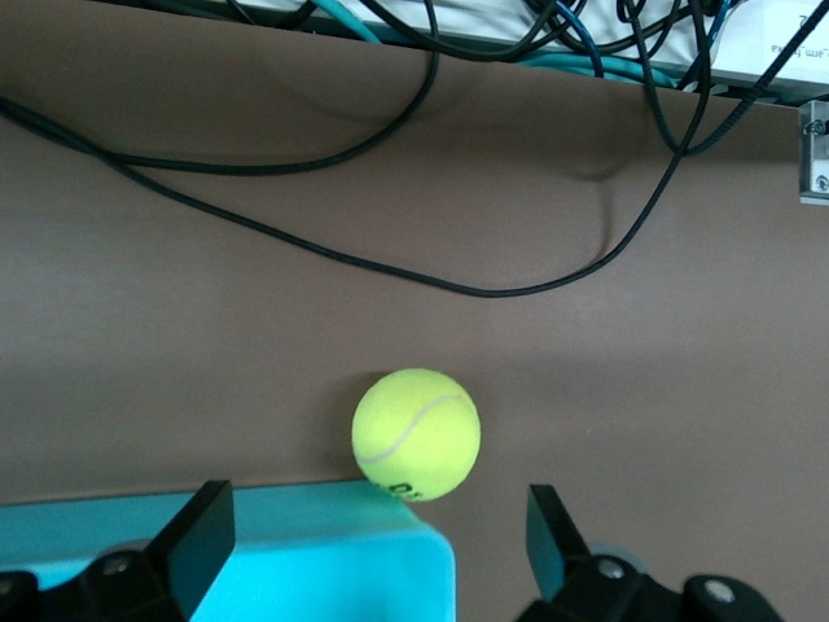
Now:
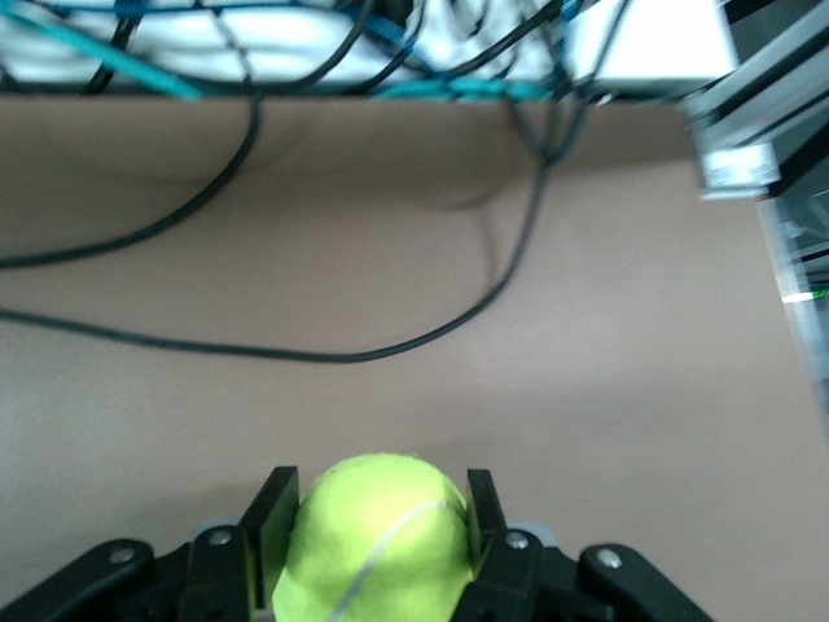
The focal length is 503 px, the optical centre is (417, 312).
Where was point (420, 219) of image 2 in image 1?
[555, 183]
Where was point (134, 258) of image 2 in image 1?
[322, 181]
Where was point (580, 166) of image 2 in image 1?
[698, 155]
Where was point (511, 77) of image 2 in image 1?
[652, 60]
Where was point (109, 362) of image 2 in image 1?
[297, 265]
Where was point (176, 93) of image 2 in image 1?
[365, 35]
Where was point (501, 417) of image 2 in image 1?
[593, 362]
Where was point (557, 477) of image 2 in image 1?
[627, 417]
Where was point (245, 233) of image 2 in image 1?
[412, 173]
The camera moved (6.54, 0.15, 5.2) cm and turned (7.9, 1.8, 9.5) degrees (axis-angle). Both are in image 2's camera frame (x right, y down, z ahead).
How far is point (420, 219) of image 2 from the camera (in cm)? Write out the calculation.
Match in image 1: (555, 183)
Lens distortion: small
With the camera's turn undone = (555, 183) rotated by (-7.9, -1.8, -9.5) degrees = (518, 236)
Parallax in x = 518 - 420 = 98 px
Pixels from centre = 518 - 417 = 101 px
Depth = (focal length · move right - pixels from centre · move ahead) / parallax = (503 · 6.54 - 101 · 5.2) / 98 = (3289.62 - 525.2) / 98 = 2764.42 / 98 = 28.2 cm
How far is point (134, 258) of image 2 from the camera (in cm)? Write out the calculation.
Match in image 1: (322, 181)
Lens distortion: small
With the camera's turn undone = (322, 181) rotated by (-7.9, -1.8, -9.5) degrees = (294, 270)
Parallax in x = 294 - 134 = 160 px
Pixels from centre = 294 - 417 = -123 px
Depth = (focal length · move right - pixels from centre · move ahead) / parallax = (503 · 6.54 - (-123) · 5.2) / 160 = (3289.62 - (-639.6)) / 160 = 3929.22 / 160 = 24.6 cm
